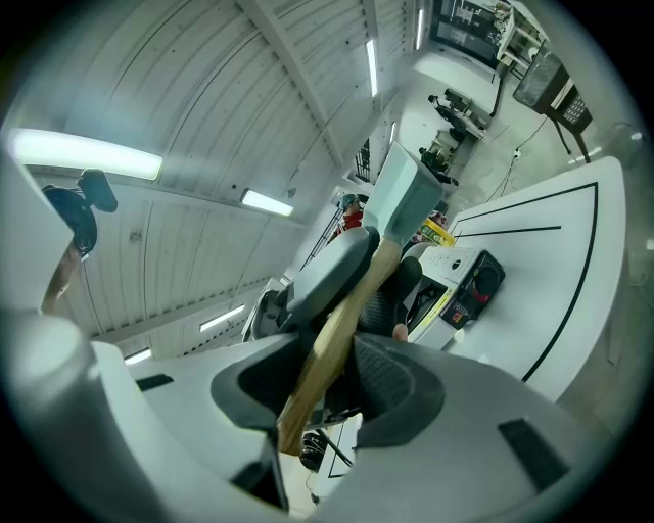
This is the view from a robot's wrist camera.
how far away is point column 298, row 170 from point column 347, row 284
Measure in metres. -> Point column 347, row 284 and point column 298, row 170 sit about 2.78 m from each other.
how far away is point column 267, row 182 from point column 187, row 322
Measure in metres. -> Point column 187, row 322 and point column 267, row 182 sit about 2.97 m from each other.
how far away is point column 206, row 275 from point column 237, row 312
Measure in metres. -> Point column 237, row 312 and point column 206, row 275 sit about 1.31 m from each other.
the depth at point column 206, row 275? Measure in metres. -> In camera coordinates, point column 206, row 275 has a depth of 2.20 m.
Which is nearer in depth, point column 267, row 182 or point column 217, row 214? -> Point column 267, row 182 and point column 217, row 214 differ in depth, and the closer of them is point column 217, row 214.
